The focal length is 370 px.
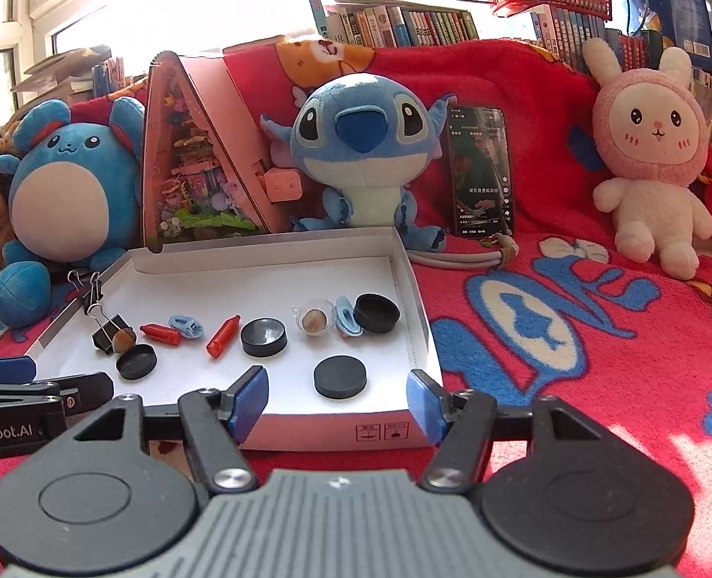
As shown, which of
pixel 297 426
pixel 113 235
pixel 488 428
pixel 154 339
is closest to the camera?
pixel 488 428

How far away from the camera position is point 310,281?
1.097ft

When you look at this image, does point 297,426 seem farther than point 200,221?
No

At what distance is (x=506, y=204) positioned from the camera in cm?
40.7

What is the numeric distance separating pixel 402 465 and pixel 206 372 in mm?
147

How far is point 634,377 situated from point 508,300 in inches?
5.01

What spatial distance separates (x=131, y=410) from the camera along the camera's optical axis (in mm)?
73

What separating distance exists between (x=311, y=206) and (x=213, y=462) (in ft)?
1.156

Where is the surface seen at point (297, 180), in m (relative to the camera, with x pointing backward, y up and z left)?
(-0.375, 0.115, 0.062)

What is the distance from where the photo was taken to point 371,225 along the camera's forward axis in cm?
36.1

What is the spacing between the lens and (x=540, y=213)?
412 millimetres

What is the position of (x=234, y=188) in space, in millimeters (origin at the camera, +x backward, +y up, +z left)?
(-348, 102, 123)

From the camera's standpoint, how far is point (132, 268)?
361mm

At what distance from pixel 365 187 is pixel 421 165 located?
63 millimetres

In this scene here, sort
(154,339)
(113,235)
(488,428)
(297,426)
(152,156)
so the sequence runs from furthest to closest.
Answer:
(113,235) → (152,156) → (154,339) → (297,426) → (488,428)

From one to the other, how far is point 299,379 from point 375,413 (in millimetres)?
82

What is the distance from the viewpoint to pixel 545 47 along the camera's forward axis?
0.360 m

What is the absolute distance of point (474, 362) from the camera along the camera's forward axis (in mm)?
236

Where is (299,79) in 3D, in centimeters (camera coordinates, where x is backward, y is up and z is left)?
(-39.1, 25.6, 6.7)

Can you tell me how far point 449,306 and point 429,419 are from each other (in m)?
0.200

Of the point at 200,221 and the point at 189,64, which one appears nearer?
the point at 189,64

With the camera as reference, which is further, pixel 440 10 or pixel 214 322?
pixel 440 10

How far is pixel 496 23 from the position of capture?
0.419 meters
